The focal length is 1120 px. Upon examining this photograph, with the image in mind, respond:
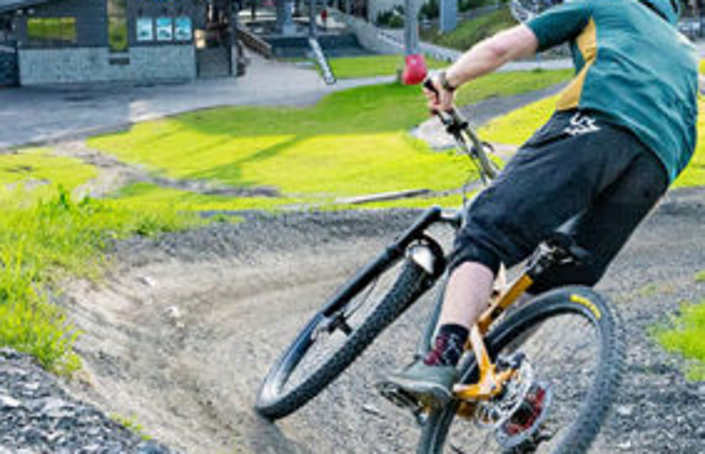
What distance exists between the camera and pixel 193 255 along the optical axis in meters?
14.0

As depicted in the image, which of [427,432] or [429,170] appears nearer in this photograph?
[427,432]

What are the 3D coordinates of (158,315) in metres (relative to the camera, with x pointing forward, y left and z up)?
(11.86, 1.92, -0.88)

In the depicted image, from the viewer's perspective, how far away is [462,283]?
6.43 m

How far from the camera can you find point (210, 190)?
3668 centimetres

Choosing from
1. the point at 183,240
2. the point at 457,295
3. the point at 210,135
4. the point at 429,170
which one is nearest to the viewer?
the point at 457,295

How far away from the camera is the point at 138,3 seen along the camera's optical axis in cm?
7288

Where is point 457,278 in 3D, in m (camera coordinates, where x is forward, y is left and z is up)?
(6.45, -0.60, -0.29)

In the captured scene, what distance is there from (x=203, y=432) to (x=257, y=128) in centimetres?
4582

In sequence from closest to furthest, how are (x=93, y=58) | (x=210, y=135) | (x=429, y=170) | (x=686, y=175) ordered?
(x=686, y=175) → (x=429, y=170) → (x=210, y=135) → (x=93, y=58)

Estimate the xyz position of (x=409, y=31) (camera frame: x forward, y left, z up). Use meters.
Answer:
(52.54, -2.69, 9.19)

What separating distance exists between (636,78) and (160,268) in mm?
8050

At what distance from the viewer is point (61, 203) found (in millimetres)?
14267

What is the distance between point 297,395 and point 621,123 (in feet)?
12.2

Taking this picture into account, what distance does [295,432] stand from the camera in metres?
8.85

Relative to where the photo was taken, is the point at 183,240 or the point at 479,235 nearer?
the point at 479,235

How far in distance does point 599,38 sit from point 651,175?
0.87m

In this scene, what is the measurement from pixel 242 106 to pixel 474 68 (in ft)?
186

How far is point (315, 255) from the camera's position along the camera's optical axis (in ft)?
49.5

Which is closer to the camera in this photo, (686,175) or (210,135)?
(686,175)

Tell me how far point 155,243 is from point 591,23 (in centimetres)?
842

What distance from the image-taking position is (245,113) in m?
58.9

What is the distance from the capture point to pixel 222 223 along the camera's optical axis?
15.7 metres
